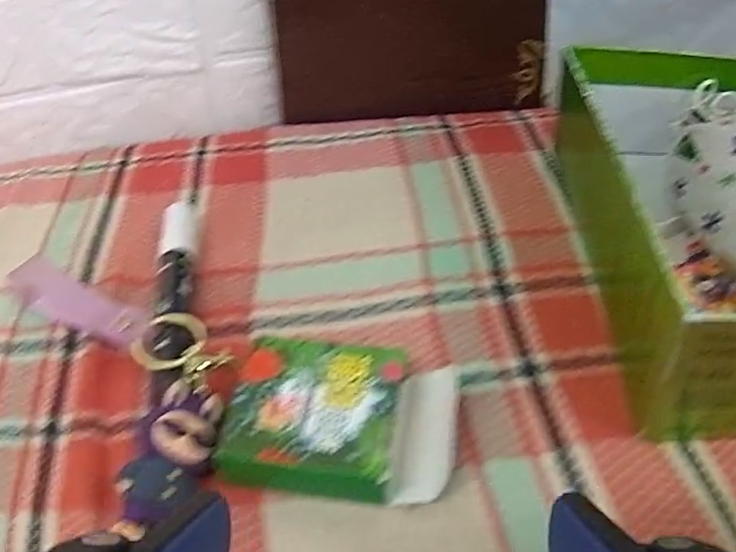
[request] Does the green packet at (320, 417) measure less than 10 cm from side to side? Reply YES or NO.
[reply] YES.
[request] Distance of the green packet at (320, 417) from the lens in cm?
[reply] As far as I can tell, the green packet at (320, 417) is 25.2 cm from the camera.
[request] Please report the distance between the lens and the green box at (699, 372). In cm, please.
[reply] Relative to the camera, the green box at (699, 372) sits at a depth of 23.3 cm.
